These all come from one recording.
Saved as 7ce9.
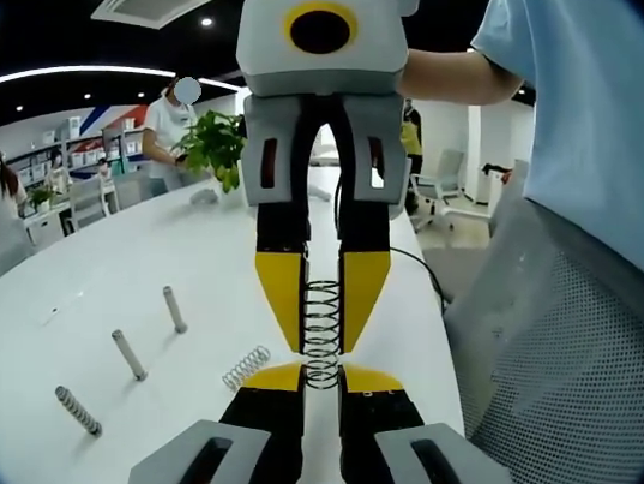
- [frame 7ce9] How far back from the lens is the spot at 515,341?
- 17.1 cm
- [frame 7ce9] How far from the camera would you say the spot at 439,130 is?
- 419.6 cm
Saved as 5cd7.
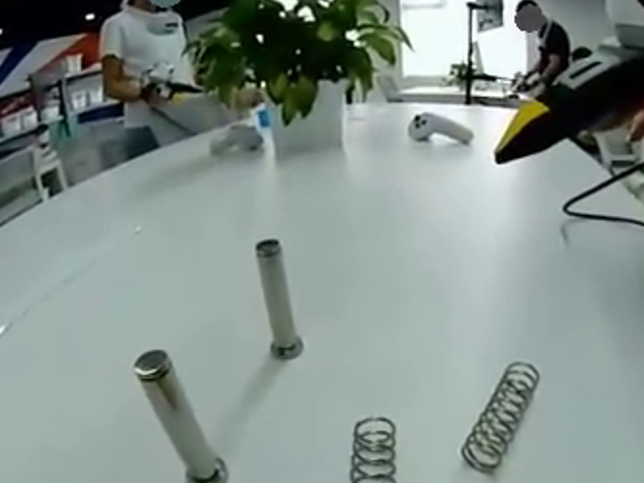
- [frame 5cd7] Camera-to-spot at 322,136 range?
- 73.8 cm
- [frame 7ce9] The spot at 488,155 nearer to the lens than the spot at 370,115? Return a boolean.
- false
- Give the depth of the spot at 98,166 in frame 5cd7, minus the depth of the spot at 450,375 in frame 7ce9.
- 237.5 cm
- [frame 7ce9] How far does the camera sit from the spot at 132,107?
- 404.2 cm
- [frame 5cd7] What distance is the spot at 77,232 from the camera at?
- 49.6 cm
